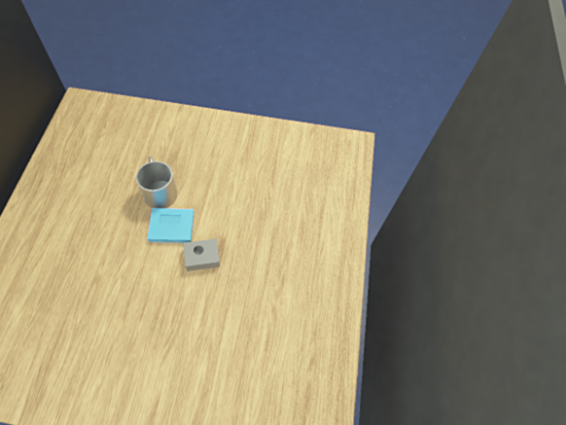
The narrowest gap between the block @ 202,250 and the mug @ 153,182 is 12cm.
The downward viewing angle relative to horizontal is 60°.
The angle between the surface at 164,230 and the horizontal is 0°.
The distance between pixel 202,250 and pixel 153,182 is 23cm.
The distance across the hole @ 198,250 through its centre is 2cm.
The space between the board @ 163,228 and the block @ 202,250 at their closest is 1cm.
